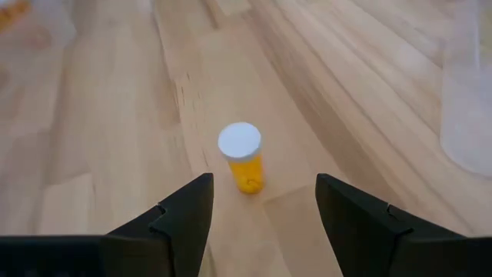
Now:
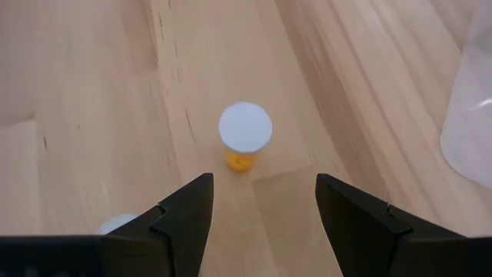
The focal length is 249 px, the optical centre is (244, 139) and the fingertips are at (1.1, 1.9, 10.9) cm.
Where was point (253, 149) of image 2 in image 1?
[248, 156]
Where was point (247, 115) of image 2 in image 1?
[241, 131]
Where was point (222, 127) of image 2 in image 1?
[222, 143]
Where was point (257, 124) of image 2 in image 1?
[249, 135]
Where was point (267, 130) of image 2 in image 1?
[257, 138]
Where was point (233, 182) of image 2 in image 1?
[245, 204]
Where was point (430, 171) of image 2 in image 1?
[439, 174]
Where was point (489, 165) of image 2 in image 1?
out of view
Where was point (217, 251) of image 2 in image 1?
[235, 268]
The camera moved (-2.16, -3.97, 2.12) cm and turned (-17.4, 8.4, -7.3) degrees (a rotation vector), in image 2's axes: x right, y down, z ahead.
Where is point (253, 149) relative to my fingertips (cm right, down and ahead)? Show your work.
Same point in image 1: (248, 156)
Lens distortion: small
Corrected for the turn = (248, 156) rotated by (17.4, -8.4, 7.3) degrees = (213, 77)
Disparity in y = 77 - 149 = -72 px
Pixels from centre = 77 - 139 = -62 px
Depth = (focal length * move down - pixels from centre * move ahead) / disparity = (249 * (-3.97) - (-62) * 2.12) / (-72) = (-988.53 - (-131.44)) / (-72) = -857.09 / (-72) = 11.9 cm
Right of the camera = (x - centre x) * depth / focal length = (253 - 244) * 11.9 / 249 = 0.4 cm
Down from the camera = (y - centre y) * depth / focal length = (149 - 139) * 11.9 / 249 = 0.5 cm
From the fingertips = (right, down, depth) - fingertips = (0.4, 0.5, 11.9) - (1.1, 1.9, 10.9) = (-0.7, -1.4, 1.0) cm
Is that point where the fingertips would close? maybe
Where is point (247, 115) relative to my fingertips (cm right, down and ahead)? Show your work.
Same point in image 1: (241, 131)
Lens distortion: small
Corrected for the turn = (241, 131) rotated by (17.4, -8.4, 7.3) degrees = (209, 49)
Disparity in y = 49 - 115 = -66 px
Pixels from centre = 49 - 139 = -90 px
Depth = (focal length * move down - pixels from centre * move ahead) / disparity = (249 * (-3.97) - (-90) * 2.12) / (-66) = (-988.53 - (-190.8)) / (-66) = -797.73 / (-66) = 12.1 cm
Right of the camera = (x - centre x) * depth / focal length = (247 - 244) * 12.1 / 249 = 0.1 cm
Down from the camera = (y - centre y) * depth / focal length = (115 - 139) * 12.1 / 249 = -1.2 cm
From the fingertips = (right, down, depth) - fingertips = (0.1, -1.2, 12.1) - (1.1, 1.9, 10.9) = (-1.0, -3.1, 1.2) cm
Is that point where the fingertips would close? no
